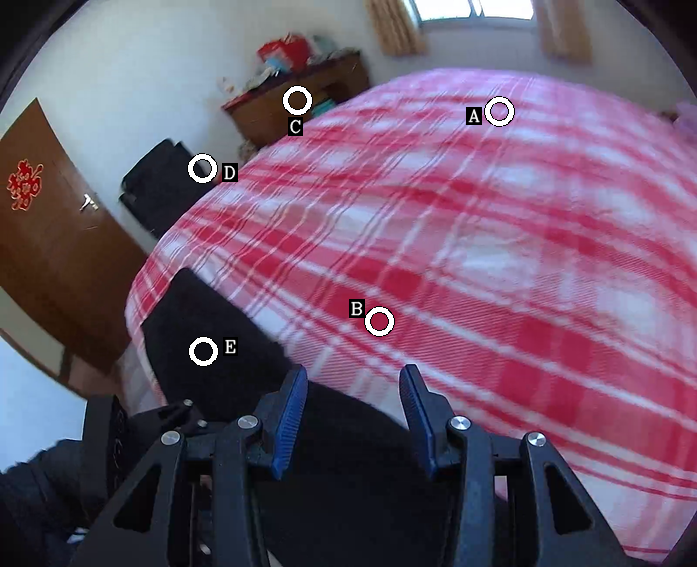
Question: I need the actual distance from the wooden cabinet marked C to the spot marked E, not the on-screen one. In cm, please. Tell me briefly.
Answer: They're about 191.7 centimeters apart.

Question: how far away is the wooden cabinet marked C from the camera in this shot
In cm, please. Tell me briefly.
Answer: Depth: 148.4 centimeters.

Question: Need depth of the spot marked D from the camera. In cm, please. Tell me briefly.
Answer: Approximately 157.2 centimeters.

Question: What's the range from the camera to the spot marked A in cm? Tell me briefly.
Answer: Its depth is about 42.1 centimeters.

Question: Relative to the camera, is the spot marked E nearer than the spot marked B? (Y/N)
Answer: N

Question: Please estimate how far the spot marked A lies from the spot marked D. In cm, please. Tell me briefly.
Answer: About 190.7 centimeters apart.

